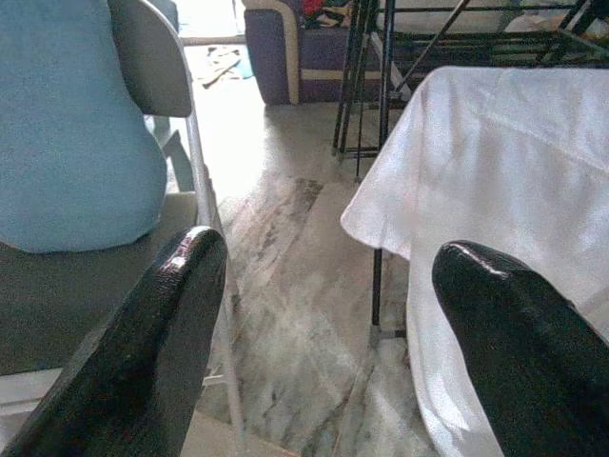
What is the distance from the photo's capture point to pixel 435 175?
1.259 feet

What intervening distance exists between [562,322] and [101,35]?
1.866 ft

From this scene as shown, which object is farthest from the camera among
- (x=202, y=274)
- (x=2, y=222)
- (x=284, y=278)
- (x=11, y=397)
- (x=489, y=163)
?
(x=284, y=278)

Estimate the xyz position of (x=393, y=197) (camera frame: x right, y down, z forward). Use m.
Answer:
(0.094, -0.033, 0.426)

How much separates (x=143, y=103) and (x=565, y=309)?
1.920 feet

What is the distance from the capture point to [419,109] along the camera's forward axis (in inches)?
14.54

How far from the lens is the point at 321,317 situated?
920 millimetres

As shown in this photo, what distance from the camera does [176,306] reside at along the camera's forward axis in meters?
0.067

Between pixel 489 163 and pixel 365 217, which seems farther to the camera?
pixel 365 217

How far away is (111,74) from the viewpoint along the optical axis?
493 mm

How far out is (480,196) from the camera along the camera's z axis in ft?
1.178

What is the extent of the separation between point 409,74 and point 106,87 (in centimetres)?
45.0

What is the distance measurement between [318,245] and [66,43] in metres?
0.758

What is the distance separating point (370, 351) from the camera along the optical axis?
85.7cm

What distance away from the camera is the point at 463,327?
0.294ft

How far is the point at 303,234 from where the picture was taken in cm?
112.0

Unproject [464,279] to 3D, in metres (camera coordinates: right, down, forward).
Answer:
(0.036, 0.012, 0.088)

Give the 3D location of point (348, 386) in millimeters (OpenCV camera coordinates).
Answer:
(85, 329, 801)

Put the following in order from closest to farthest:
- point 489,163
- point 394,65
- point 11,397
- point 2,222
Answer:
point 489,163, point 11,397, point 2,222, point 394,65

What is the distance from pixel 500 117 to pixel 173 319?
1.103 ft

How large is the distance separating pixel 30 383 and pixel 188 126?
1.217ft

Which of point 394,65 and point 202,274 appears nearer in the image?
point 202,274
